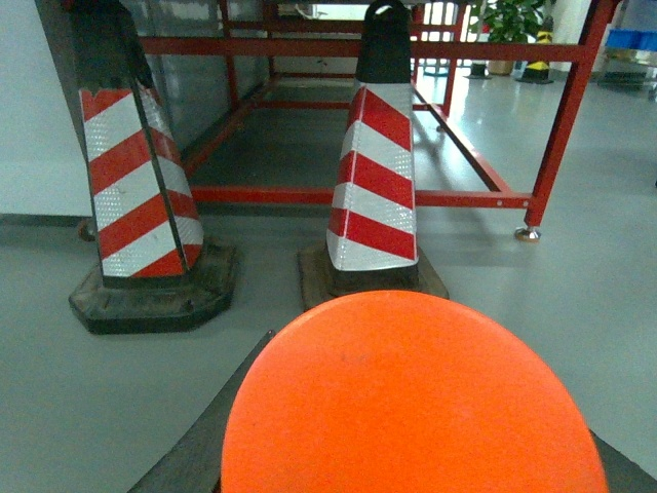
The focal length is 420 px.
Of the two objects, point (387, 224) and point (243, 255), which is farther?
point (243, 255)

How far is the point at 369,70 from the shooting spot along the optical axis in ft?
2.66

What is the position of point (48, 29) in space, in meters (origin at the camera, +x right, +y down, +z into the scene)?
(-0.672, -0.531, 0.966)

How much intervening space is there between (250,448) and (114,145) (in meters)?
0.87

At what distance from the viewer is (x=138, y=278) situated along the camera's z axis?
0.93 meters

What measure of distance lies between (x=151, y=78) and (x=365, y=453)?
94.3 cm

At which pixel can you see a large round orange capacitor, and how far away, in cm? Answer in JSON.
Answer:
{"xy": [412, 402], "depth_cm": 7.5}

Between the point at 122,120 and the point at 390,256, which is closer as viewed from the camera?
the point at 122,120

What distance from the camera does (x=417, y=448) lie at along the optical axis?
0.236 feet

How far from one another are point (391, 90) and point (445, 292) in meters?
0.50

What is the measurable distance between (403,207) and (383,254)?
0.12 meters

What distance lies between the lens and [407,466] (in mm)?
69

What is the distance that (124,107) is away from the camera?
0.78 meters

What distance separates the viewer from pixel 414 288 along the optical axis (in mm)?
1015

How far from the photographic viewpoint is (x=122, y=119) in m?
0.79

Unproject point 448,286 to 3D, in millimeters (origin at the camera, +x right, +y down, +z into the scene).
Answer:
(301, 83, 1098)

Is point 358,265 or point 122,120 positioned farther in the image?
point 358,265

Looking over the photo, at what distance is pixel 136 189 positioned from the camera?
845 millimetres
